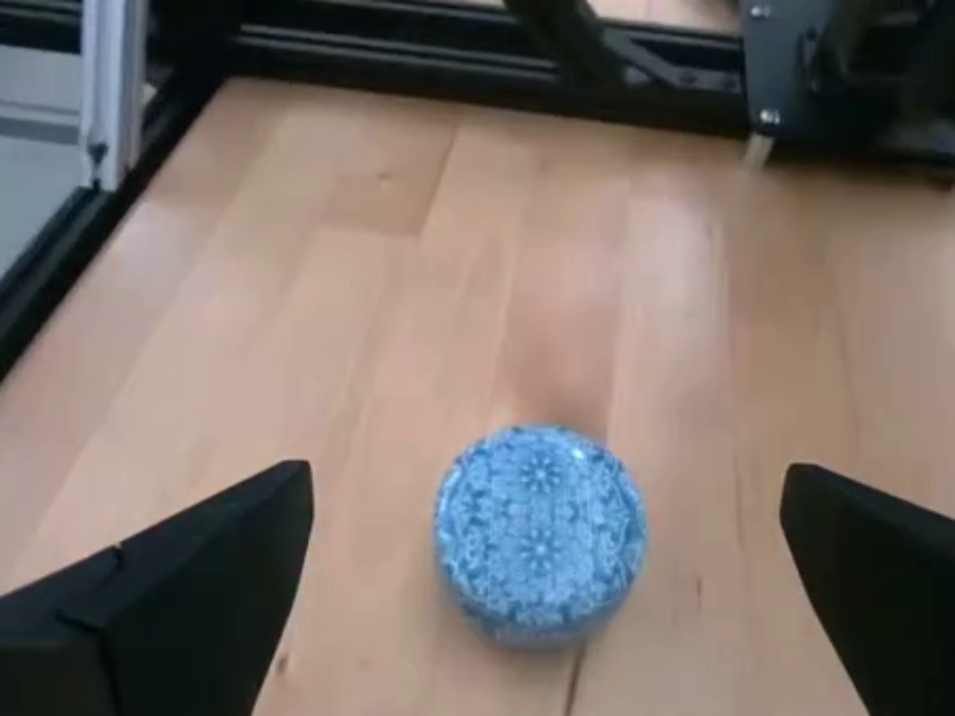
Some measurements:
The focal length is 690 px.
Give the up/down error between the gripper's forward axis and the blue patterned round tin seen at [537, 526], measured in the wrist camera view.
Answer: 0.051 meters down
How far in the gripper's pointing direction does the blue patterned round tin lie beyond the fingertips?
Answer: 0.071 meters
